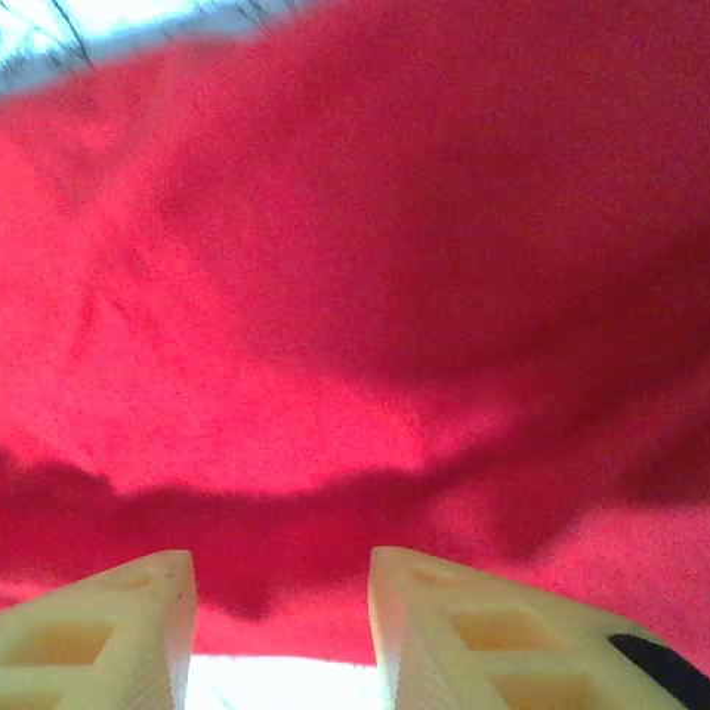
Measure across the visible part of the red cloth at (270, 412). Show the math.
Physical size ≈ 14.9 cm
Edge pixels: (270, 37), (270, 653)
Size in the image = 653 - 37 = 616 px
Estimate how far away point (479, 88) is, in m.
0.11
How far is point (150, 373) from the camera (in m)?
0.14
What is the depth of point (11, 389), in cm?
15.4
